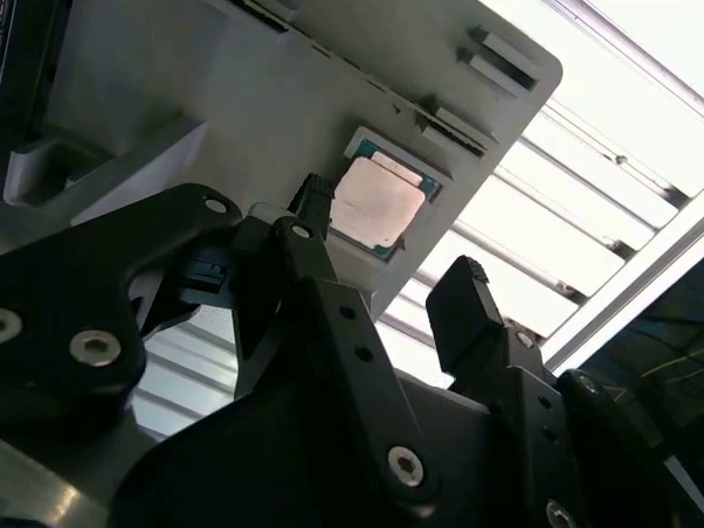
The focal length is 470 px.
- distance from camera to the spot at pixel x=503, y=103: 23 centimeters
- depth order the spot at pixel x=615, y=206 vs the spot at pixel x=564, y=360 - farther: the spot at pixel x=564, y=360
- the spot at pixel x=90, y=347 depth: 6 centimeters
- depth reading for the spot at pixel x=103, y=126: 24 centimeters
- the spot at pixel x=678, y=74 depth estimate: 23 centimeters
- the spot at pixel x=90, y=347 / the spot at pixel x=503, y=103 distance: 22 centimeters
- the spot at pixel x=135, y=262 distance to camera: 8 centimeters
